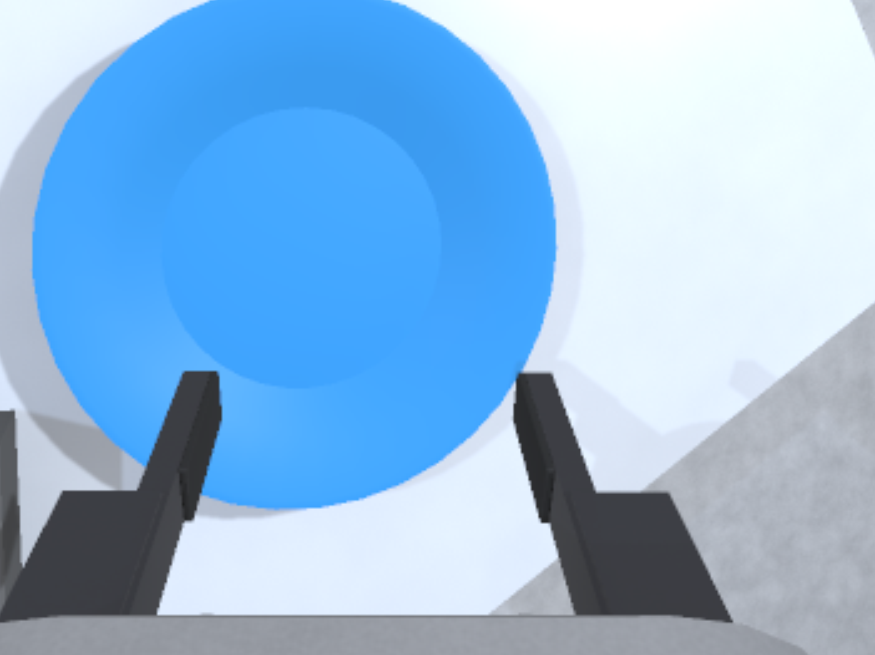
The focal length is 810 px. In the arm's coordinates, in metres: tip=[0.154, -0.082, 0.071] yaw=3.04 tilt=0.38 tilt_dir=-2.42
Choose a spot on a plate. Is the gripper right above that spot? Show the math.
Plate: pixel (297, 242)
Where the gripper would land: (268, 276)
Offset right in the picture ~ 0.011 m
Offset up in the picture ~ 0.012 m
Picture right, in the arm's axes = (cos(yaw), sin(yaw)) = (cos(3.04), sin(3.04)) = (-0.995, 0.101)
Picture up, in the arm's axes = (-sin(yaw), cos(yaw)) = (-0.101, -0.995)
Move = offset right * picture right + offset up * picture up = 0.011 * (-0.995, 0.101) + 0.012 * (-0.101, -0.995) = (-0.012, -0.011) m
New position = tip + move = (0.154, -0.082) + (-0.012, -0.011) = (0.142, -0.093) m
Length of the move = sqrt((-0.012)**2 + (-0.011)**2) = 0.016 m
Lined up (within 0.02 m)? 0.016 < 0.02, so yes
